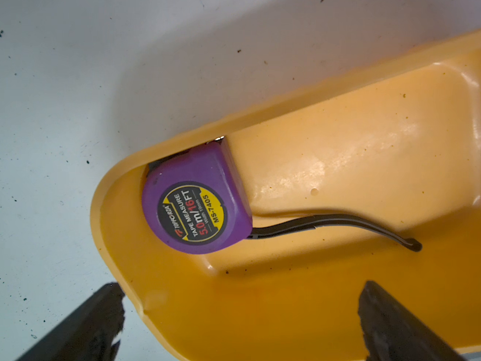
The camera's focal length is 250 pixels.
Q1. What is the remaining forward travel for the fingers to reach the purple tape near x=198, y=204 (cm)?
A1. Looks like 6.7 cm.

Q2. Relative to the gripper, how far over to the left or right is the purple tape near x=198, y=204 (cm)?
A2. 2.8 cm to the left, more or less.

